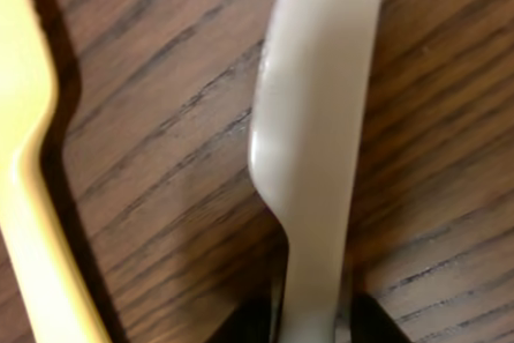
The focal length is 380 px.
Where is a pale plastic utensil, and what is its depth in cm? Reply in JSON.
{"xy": [316, 59], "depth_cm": 7.7}
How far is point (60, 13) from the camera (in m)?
0.08
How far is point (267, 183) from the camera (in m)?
0.09
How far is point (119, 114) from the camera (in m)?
0.08
